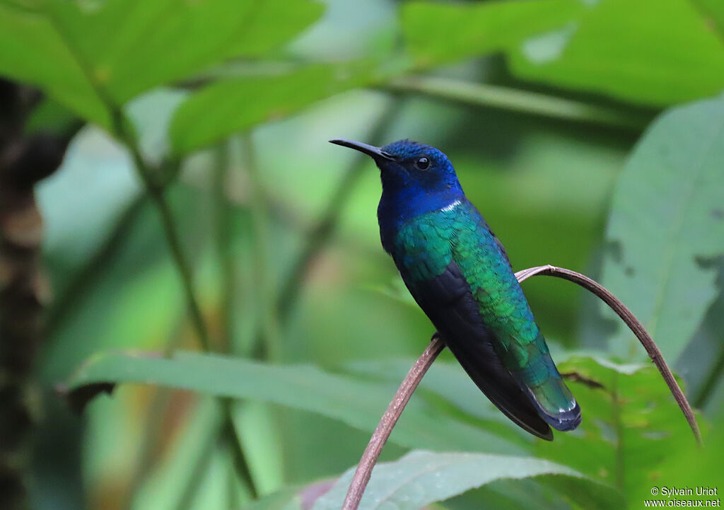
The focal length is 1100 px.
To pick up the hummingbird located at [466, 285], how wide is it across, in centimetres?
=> 2.7 cm
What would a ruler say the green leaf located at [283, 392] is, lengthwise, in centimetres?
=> 14.4 cm
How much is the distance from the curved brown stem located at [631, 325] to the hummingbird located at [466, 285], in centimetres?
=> 5.1 cm
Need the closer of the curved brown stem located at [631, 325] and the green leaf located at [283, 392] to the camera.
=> the curved brown stem
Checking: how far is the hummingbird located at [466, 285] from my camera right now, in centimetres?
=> 30.5 cm
